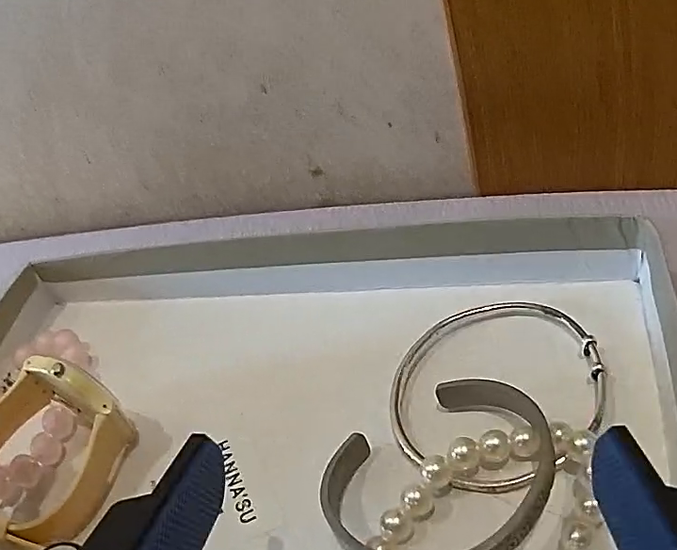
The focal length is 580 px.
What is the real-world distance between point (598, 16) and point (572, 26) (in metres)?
0.012

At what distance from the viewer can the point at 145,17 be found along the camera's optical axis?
26.2 cm

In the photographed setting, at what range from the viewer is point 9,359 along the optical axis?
0.856 ft

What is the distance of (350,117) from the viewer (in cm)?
27.6

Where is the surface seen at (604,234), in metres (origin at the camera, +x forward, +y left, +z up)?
(0.194, -0.095, 0.015)

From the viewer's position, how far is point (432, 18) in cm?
23.0

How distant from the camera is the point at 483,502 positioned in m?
0.155

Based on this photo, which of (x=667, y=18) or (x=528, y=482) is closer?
(x=528, y=482)

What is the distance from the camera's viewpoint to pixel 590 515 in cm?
13.6

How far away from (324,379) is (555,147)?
14.1cm

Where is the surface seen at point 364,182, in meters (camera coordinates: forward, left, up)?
(0.301, -0.013, 0.048)

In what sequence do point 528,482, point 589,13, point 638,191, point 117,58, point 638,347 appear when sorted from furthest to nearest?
1. point 117,58
2. point 638,191
3. point 589,13
4. point 638,347
5. point 528,482

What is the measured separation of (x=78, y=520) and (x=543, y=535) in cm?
15.3

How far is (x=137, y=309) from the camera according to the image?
26.9cm

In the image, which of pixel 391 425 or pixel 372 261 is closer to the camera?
pixel 391 425

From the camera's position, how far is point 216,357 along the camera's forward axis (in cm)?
23.2

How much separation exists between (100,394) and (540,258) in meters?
0.168
